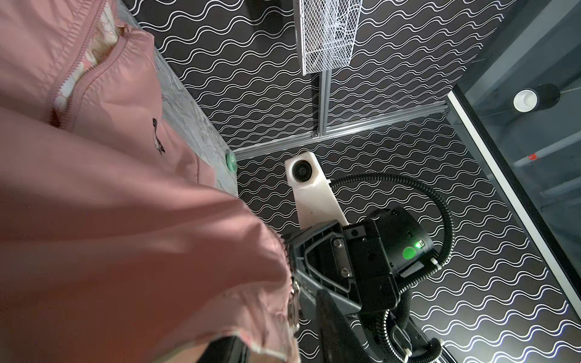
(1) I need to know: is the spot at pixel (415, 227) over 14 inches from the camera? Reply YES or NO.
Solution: NO
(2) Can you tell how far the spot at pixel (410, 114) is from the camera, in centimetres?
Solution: 86.7 centimetres
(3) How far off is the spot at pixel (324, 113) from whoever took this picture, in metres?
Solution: 0.766 metres
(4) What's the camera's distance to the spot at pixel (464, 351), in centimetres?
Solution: 57.8 centimetres
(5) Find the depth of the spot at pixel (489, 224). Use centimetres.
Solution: 68.8 centimetres
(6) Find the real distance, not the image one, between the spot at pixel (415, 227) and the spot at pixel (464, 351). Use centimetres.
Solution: 66.2 centimetres
